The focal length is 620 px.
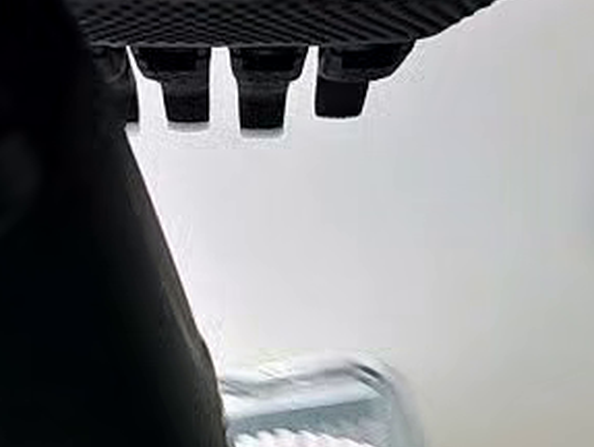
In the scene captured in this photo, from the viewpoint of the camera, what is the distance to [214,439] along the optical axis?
77 millimetres

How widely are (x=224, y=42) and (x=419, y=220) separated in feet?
2.16

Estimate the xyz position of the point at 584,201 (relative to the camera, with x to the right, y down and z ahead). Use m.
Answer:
(0.301, -0.023, 0.702)

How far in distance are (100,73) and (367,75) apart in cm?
7.1

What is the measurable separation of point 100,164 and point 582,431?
812 mm

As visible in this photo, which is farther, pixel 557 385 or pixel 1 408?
pixel 557 385

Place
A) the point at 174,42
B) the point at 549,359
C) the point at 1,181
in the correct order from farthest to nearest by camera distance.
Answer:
the point at 549,359
the point at 174,42
the point at 1,181

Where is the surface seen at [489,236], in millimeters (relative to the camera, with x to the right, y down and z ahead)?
(211, 15, 723)

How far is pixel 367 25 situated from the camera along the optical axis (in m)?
0.08

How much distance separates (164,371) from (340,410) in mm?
400

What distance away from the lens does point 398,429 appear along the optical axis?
435mm

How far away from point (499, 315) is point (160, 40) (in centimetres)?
71.2

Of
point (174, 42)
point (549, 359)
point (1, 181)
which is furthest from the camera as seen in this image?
point (549, 359)

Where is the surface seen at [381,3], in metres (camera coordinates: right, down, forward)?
(0.010, -0.026, 0.075)

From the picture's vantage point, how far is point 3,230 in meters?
0.06

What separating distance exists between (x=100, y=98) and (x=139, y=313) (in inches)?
0.91

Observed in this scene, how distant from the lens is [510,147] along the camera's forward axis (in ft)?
2.30

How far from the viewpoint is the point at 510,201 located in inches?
28.07

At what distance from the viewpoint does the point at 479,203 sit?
2.356ft

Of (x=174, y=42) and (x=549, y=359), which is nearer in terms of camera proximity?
(x=174, y=42)

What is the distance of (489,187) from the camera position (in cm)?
71.3

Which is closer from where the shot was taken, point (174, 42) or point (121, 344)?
point (121, 344)

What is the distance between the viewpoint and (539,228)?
71.4 centimetres
